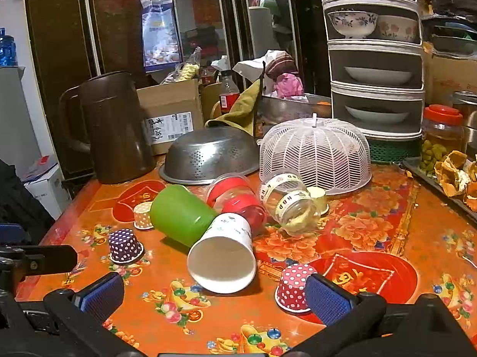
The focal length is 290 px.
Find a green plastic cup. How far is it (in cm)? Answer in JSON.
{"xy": [179, 215], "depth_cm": 36.6}
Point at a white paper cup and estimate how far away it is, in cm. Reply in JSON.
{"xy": [222, 263], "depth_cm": 29.7}
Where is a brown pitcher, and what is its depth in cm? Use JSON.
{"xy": [113, 117], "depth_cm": 60.9}
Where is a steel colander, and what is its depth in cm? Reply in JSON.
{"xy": [198, 156], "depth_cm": 59.2}
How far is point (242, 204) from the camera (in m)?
0.36
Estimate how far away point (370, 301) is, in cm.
8.1
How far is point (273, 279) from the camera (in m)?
0.32
